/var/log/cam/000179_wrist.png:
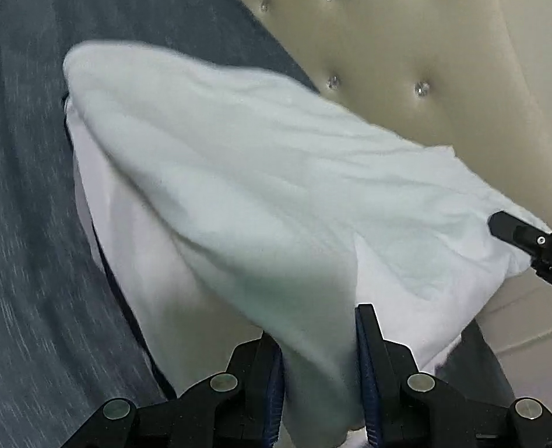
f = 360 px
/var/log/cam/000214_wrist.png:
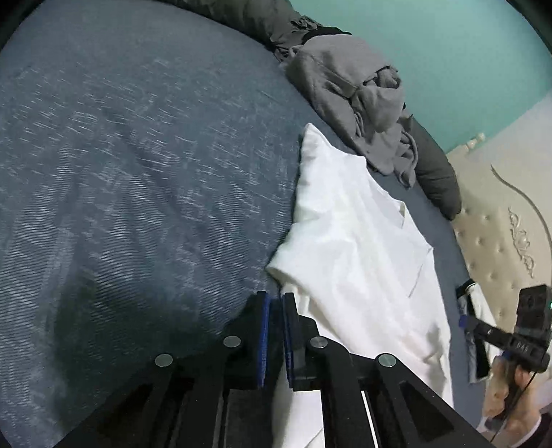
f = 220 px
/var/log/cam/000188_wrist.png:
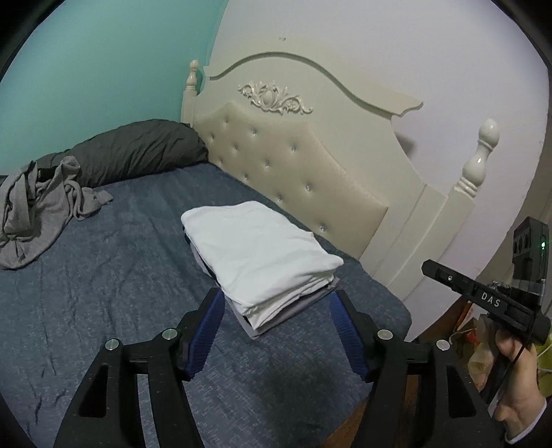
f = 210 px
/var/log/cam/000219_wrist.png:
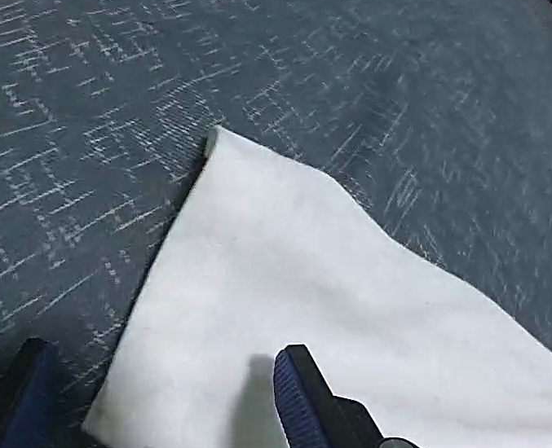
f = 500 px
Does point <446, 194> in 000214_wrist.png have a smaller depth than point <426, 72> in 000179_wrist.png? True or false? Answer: false
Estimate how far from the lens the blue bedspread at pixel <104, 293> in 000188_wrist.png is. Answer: 376 mm
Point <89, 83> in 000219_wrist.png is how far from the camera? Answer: 142 mm
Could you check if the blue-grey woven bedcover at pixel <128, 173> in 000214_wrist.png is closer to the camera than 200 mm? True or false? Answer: true
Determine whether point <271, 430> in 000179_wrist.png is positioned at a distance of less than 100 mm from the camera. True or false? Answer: true
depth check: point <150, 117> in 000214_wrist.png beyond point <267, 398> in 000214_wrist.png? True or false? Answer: true
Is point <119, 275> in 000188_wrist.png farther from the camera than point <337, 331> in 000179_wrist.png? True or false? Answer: true
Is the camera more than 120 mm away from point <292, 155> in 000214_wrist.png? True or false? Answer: true
